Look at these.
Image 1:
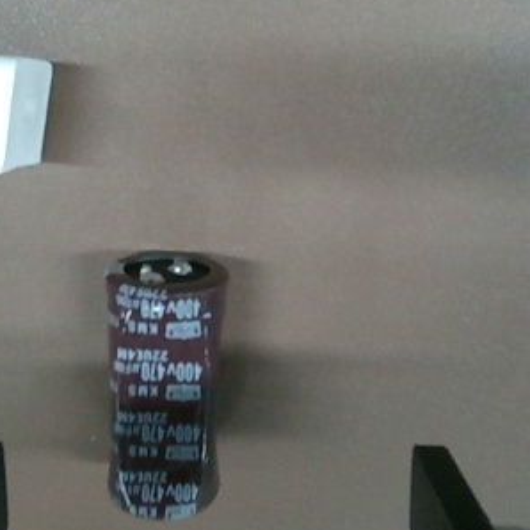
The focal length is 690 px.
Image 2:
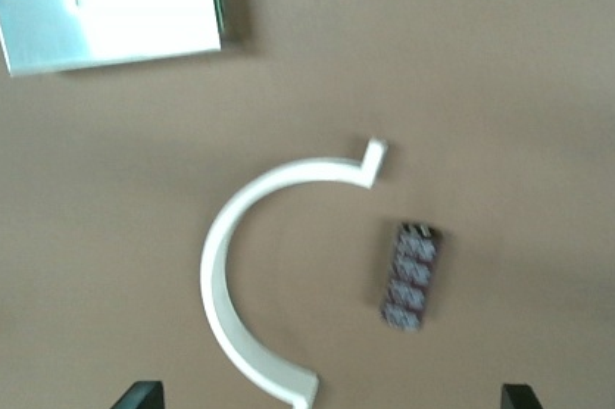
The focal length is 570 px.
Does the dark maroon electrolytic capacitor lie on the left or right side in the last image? Right
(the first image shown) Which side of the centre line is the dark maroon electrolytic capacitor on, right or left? Left
